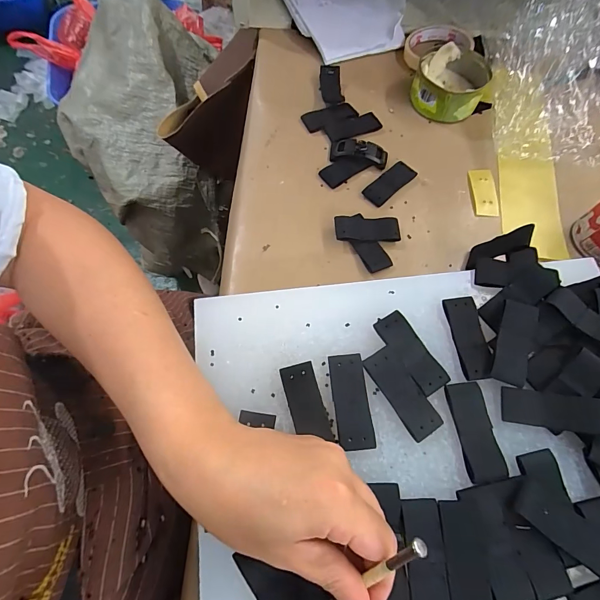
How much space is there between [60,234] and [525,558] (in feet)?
1.199

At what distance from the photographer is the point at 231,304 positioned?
0.285m

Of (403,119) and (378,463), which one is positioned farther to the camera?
(403,119)

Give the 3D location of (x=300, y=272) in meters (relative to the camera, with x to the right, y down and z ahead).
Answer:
(0.000, -0.026, 0.340)

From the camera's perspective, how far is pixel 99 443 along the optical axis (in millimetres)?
284

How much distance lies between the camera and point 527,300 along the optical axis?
280mm

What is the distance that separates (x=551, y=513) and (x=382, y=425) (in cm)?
11.8

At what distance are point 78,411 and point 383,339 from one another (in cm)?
25.3

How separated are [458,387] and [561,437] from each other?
0.080 meters

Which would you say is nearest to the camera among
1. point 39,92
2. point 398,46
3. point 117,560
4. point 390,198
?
point 117,560

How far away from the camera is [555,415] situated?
0.247 meters

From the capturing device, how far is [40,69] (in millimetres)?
1543

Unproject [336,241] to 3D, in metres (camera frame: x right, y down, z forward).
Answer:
(0.037, -0.058, 0.350)

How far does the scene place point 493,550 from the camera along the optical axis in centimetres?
21.9

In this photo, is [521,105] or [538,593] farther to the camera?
[521,105]

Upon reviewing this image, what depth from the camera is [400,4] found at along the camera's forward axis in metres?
0.478

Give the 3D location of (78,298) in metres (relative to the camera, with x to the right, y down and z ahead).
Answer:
(-0.135, -0.001, 0.216)

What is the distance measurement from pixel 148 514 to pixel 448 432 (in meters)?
0.256

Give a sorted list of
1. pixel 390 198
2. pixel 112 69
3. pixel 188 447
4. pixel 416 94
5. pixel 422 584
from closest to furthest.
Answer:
pixel 188 447
pixel 422 584
pixel 390 198
pixel 416 94
pixel 112 69

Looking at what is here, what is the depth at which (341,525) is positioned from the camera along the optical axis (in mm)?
166

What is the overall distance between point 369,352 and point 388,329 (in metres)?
0.024

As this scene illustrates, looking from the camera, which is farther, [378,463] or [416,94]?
[416,94]

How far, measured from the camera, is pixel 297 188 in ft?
1.249
